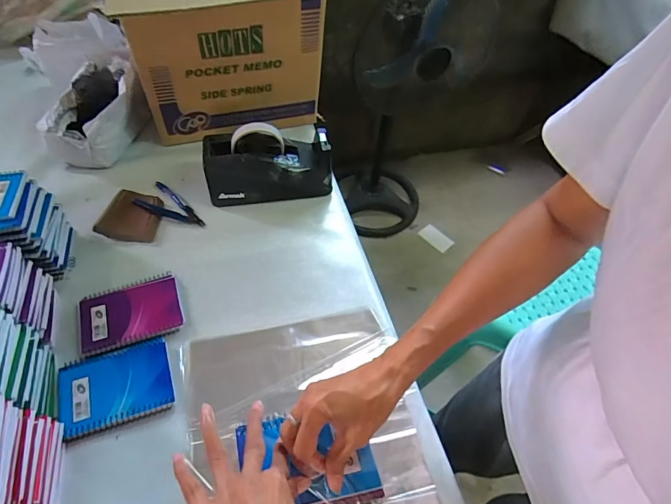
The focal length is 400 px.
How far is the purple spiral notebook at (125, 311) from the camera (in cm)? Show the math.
Edges: (79, 330), (180, 301)
Physical size ≈ 14.3 cm
Apparent size = √((180 − 79)² + (330 − 301)²) = 105 px
Depth = focal length × physical size / apparent size = 400 × 14.3 / 105 = 54.5 cm
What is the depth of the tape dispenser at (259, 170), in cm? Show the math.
Edges: (203, 171), (331, 156)
Physical size ≈ 20.8 cm
Apparent size = √((331 − 203)² + (171 − 156)²) = 129 px
Depth = focal length × physical size / apparent size = 400 × 20.8 / 129 = 64.5 cm
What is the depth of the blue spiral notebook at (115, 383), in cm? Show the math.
Edges: (57, 407), (171, 372)
Physical size ≈ 14.4 cm
Apparent size = √((171 − 57)² + (407 − 372)²) = 119 px
Depth = focal length × physical size / apparent size = 400 × 14.4 / 119 = 48.4 cm
